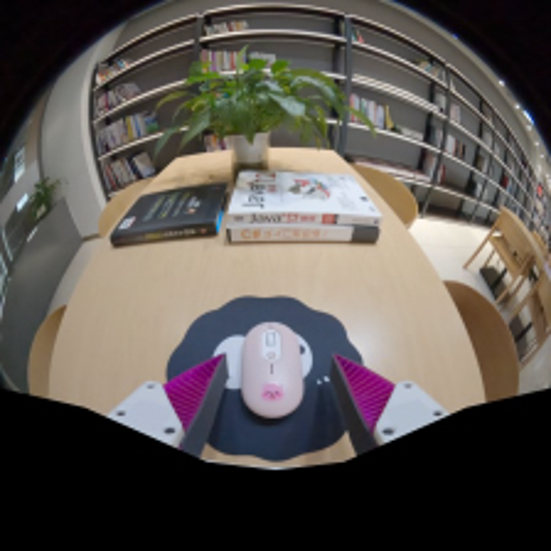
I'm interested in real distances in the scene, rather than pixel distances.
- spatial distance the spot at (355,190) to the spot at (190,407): 45.0cm.
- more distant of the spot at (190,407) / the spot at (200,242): The spot at (200,242).
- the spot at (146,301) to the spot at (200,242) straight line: 14.3cm.
